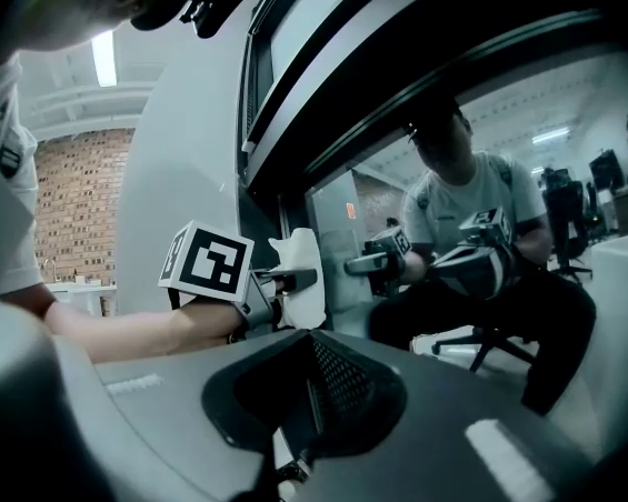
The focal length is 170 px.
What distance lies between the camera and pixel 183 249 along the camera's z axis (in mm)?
123

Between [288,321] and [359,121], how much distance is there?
31.2cm

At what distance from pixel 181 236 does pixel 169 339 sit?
0.322 feet

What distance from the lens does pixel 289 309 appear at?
0.763 ft

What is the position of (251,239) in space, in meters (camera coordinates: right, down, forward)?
(-0.142, -0.026, 0.370)

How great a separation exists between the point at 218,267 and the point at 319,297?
0.540 ft

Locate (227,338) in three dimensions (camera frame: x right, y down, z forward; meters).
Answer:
(-0.089, 0.091, 0.152)

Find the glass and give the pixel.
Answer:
(489, 183)

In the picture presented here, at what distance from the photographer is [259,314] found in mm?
158

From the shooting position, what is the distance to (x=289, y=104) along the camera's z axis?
7.60 inches

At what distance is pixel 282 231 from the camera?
1.345 ft

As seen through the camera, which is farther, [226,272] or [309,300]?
[309,300]

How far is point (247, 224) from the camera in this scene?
0.368m

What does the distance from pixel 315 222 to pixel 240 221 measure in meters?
0.207

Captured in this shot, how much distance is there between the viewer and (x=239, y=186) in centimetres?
36.5

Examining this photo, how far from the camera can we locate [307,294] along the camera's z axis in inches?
9.80

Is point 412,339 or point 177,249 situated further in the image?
point 412,339

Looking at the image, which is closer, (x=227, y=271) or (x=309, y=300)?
(x=227, y=271)
